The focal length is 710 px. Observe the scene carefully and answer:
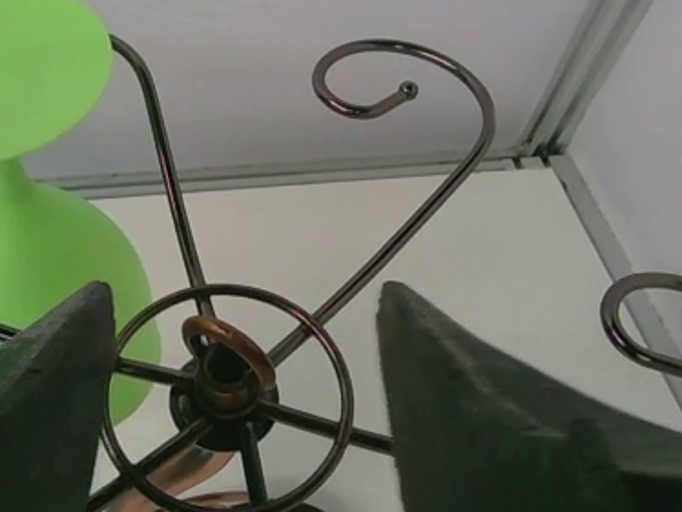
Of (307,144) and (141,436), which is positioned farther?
(307,144)

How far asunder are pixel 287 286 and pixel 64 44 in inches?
14.99

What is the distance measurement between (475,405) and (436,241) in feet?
1.74

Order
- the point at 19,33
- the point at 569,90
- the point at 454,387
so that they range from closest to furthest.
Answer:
the point at 454,387, the point at 19,33, the point at 569,90

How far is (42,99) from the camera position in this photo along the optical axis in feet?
0.58

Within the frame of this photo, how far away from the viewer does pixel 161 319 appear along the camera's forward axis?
521 mm

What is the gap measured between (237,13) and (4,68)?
380mm

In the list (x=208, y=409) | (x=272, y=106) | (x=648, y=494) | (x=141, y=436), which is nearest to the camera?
(x=648, y=494)

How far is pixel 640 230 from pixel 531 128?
0.15m

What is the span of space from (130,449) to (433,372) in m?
0.41

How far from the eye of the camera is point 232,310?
53.6 centimetres

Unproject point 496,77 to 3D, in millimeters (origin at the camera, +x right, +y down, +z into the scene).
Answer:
(140, -163, 661)

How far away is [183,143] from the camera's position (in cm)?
63.4

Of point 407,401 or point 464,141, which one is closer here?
point 407,401

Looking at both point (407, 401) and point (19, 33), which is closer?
point (407, 401)

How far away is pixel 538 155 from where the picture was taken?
73.1 centimetres

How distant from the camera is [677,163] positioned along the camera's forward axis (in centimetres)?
58.7

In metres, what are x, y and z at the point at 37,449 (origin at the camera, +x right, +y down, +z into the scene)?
(-0.036, 0.023, 0.082)

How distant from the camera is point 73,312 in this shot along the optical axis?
11.7 centimetres

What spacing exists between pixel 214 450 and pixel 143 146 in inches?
19.96

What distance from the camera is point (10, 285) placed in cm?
22.8

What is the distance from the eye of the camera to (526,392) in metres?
0.09

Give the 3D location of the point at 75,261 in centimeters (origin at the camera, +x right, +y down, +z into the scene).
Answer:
(-9.1, 0.2, 23.7)
